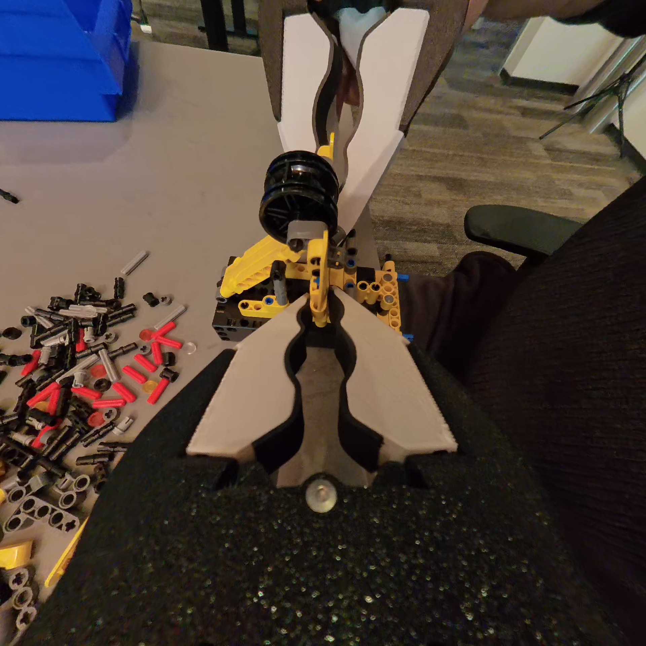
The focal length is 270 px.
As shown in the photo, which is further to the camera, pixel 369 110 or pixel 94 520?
pixel 369 110

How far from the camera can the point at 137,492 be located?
2.20 inches

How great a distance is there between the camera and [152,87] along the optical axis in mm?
311

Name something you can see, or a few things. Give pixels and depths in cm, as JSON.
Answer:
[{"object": "grey table", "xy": [195, 146], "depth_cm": 27.6}, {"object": "small toy-brick sub-assembly", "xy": [316, 244], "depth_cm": 11.7}, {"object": "black wheel hub", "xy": [300, 195], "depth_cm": 10.8}]

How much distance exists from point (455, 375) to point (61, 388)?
1.088 feet

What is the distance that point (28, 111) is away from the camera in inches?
9.89

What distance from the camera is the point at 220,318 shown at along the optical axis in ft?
0.543

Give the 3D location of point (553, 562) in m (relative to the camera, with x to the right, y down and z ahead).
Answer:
(0.040, 0.041, 0.047)

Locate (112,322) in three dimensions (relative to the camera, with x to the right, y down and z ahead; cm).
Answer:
(-14.1, -0.1, 18.2)

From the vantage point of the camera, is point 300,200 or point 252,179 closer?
point 300,200

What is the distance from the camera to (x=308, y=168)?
0.343 feet

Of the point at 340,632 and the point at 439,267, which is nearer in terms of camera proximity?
the point at 340,632

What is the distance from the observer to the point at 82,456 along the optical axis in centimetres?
15.0

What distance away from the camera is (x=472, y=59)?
232.6 centimetres

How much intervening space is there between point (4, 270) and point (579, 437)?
0.405 metres

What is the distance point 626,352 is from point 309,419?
19.8 centimetres

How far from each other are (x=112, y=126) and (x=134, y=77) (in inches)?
3.85

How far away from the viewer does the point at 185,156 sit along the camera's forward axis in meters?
0.268
